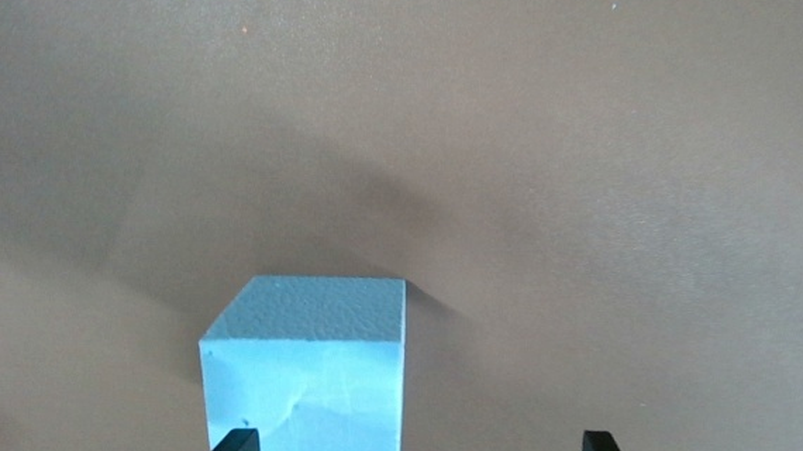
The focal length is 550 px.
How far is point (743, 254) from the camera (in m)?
0.225
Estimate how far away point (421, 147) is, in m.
0.205
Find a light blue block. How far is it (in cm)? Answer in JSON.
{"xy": [302, 358], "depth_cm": 16.3}
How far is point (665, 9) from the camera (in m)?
0.196
